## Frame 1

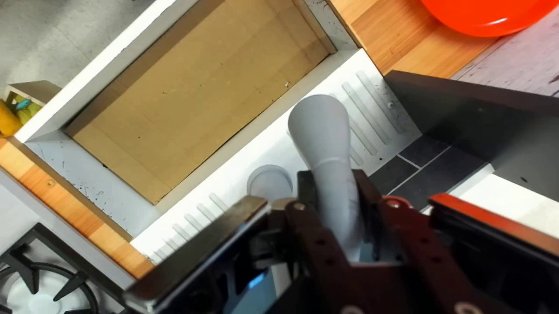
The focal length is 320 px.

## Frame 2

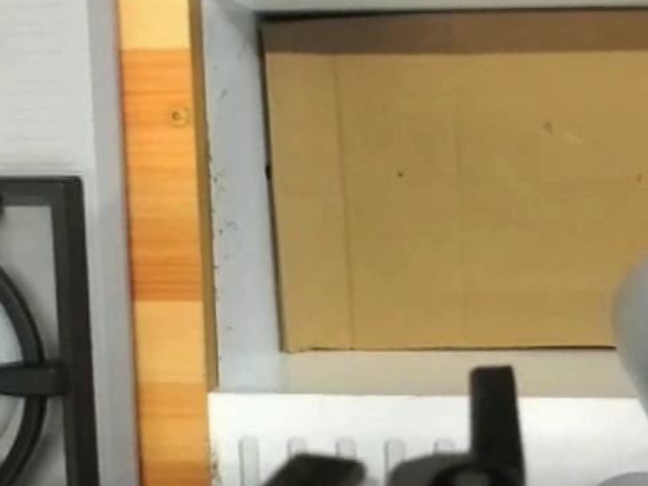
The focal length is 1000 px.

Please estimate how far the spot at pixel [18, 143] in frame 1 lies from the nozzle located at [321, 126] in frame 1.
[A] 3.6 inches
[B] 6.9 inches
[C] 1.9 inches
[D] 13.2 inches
[D] 13.2 inches
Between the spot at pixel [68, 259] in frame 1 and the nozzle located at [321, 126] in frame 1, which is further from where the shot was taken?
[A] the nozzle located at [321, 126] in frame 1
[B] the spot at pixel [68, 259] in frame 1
[B] the spot at pixel [68, 259] in frame 1
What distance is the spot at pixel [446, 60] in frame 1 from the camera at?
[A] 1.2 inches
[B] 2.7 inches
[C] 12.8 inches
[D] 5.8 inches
[C] 12.8 inches
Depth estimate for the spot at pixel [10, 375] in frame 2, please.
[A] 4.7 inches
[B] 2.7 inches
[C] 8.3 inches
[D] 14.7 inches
[D] 14.7 inches
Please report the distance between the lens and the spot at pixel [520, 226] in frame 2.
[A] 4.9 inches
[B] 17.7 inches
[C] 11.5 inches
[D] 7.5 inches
[B] 17.7 inches
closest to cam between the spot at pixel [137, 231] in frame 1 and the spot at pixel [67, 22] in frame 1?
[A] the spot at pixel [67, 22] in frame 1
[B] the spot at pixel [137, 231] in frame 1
[B] the spot at pixel [137, 231] in frame 1
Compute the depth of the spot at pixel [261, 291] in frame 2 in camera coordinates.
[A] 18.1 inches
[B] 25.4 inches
[A] 18.1 inches
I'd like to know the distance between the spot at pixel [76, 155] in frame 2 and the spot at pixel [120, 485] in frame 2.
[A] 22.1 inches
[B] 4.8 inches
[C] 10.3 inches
[B] 4.8 inches
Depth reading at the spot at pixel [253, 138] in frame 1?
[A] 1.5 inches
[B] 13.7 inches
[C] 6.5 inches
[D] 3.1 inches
[B] 13.7 inches
